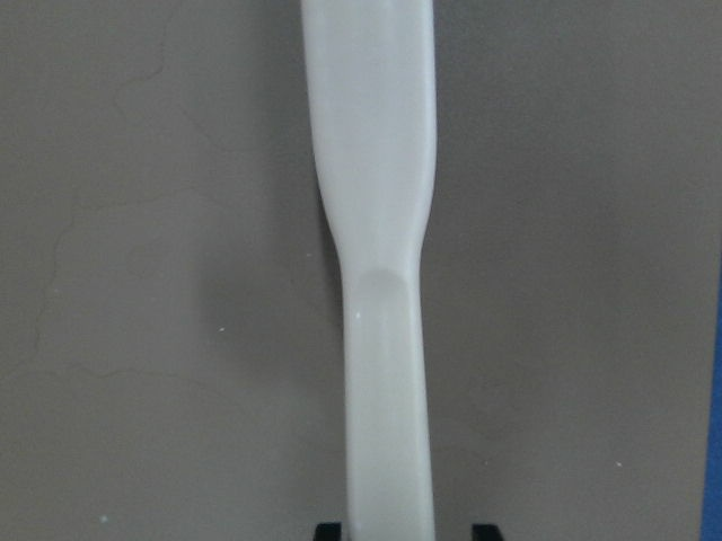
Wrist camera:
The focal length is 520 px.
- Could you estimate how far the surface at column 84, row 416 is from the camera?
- 22.3 centimeters
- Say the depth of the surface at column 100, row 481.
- 22.6 centimeters
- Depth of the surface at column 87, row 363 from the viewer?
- 22.1 centimeters
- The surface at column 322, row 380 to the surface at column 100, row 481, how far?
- 10.7 centimeters
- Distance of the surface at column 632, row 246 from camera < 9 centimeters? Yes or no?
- no
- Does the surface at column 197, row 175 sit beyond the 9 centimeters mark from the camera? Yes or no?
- yes
